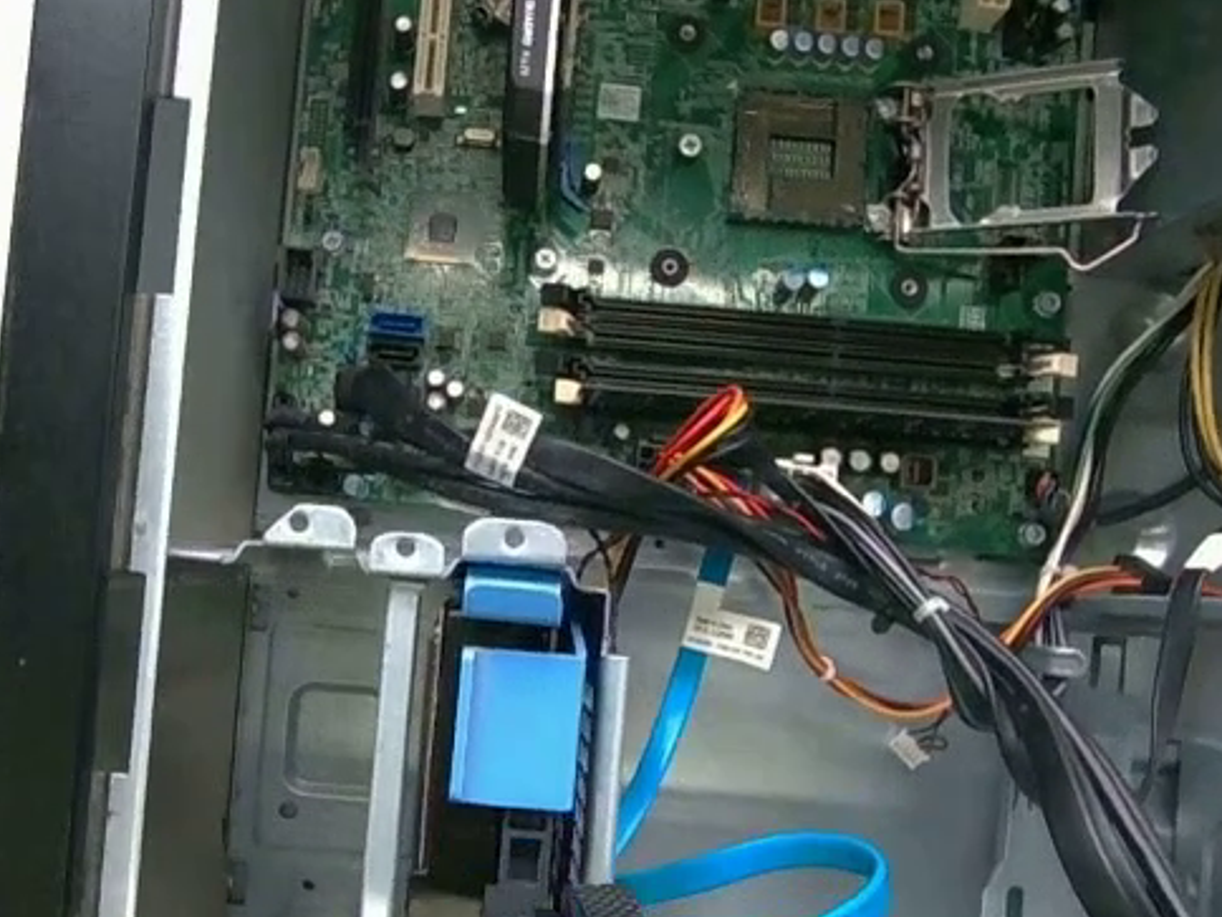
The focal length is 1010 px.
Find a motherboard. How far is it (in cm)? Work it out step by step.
Location: (604, 188)
Edges: (292, 183), (1042, 244)
Apparent span = sqrt((1042 - 292)^2 + (244 - 183)^2) = 752 px
Actual span: about 22.9 cm
Depth = focal length * actual span / apparent span = 1010 * 22.9 / 752 = 30.8 cm
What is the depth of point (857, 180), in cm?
31.1
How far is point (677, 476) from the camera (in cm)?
25.1
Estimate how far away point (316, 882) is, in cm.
32.1
